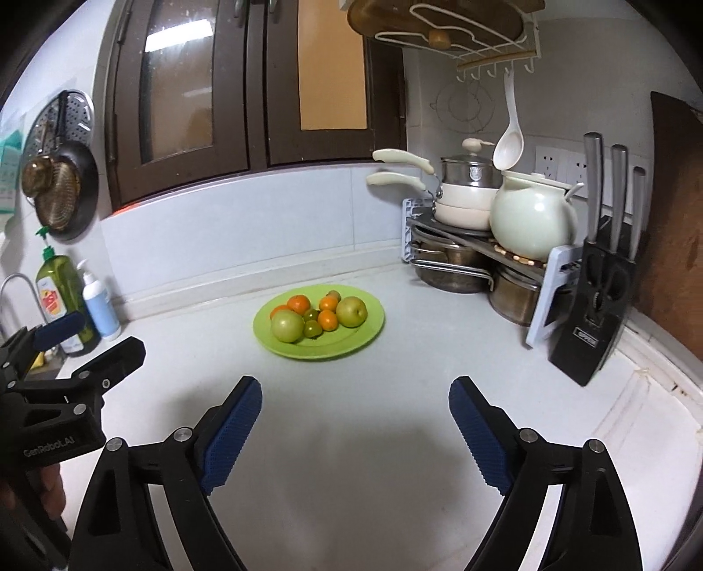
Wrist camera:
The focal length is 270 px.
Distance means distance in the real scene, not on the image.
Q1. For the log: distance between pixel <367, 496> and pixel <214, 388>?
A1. Roughly 0.245 metres.

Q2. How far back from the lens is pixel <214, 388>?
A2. Roughly 0.323 metres.

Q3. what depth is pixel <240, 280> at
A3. Roughly 0.551 metres.

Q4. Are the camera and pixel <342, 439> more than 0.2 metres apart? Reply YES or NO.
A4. YES.

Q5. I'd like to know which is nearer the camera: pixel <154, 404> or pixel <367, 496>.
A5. Pixel <367, 496>.

